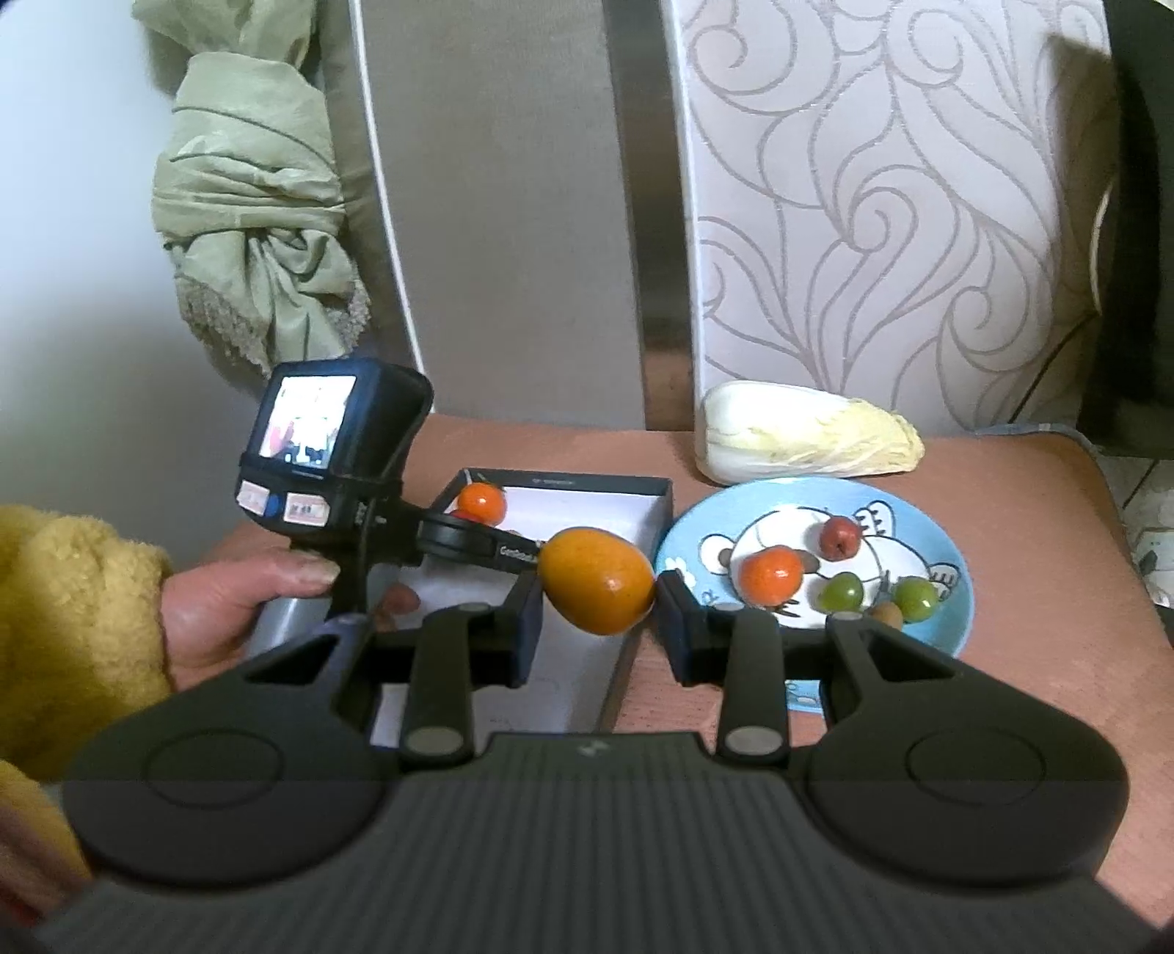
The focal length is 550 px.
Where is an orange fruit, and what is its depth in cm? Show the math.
Pixel: (601, 584)
Endpoints: (554, 536), (638, 620)
Size in the image = sqrt((638 - 554)^2 + (620 - 536)^2) = 119 px
True size: about 3.1 cm
Distance = focal length * true size / size in the image = 550 * 3.1 / 119 = 14.3 cm
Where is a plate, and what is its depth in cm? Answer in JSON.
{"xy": [731, 525], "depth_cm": 37.1}
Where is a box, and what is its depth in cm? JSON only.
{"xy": [577, 684], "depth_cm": 28.3}
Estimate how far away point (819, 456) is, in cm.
39.3
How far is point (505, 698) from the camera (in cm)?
27.9
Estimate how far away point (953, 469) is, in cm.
41.3
